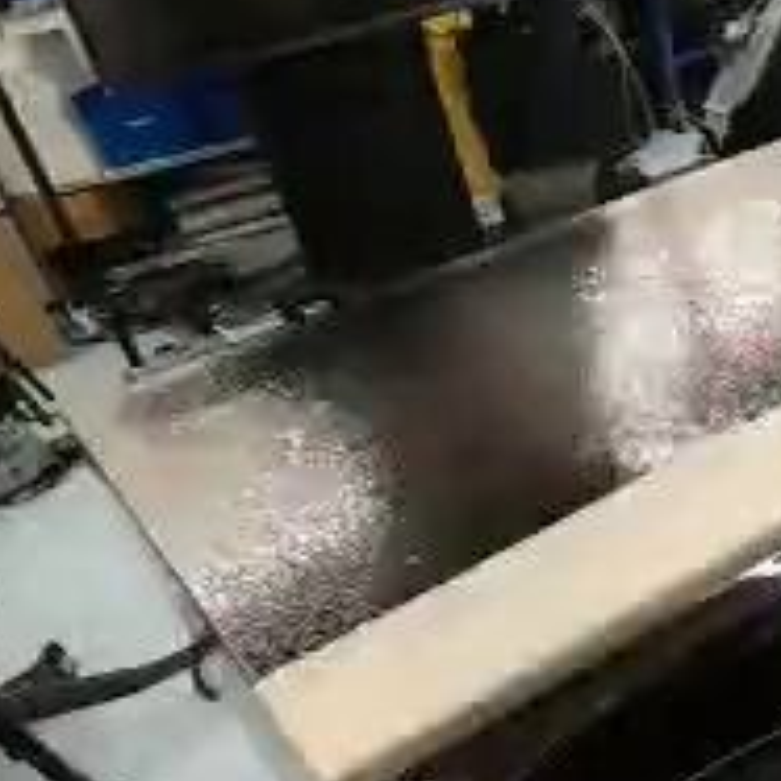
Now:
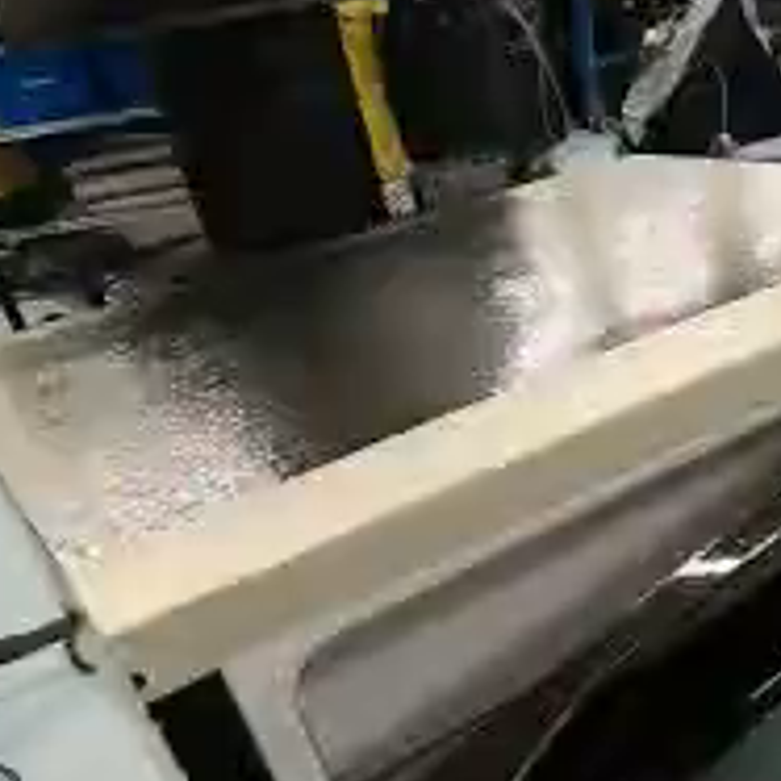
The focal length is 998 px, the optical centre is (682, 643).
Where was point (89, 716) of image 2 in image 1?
[219, 741]
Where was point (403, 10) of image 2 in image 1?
[486, 23]
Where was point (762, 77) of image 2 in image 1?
out of view
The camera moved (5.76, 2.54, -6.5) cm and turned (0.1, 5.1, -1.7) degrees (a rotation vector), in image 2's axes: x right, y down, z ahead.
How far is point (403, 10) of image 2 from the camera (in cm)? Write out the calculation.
Same point in image 1: (486, 23)
Lens distortion: small
With the camera's turn undone = (486, 23) rotated by (-0.1, -5.1, 1.7) degrees = (411, 5)
Shift in x = 411 - 403 = 8 px, too small to triangulate
Estimated depth ~ 399.4 cm
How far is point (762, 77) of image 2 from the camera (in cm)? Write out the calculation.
Same point in image 1: out of view, so can't triangulate
Estimated depth ~ 526.9 cm
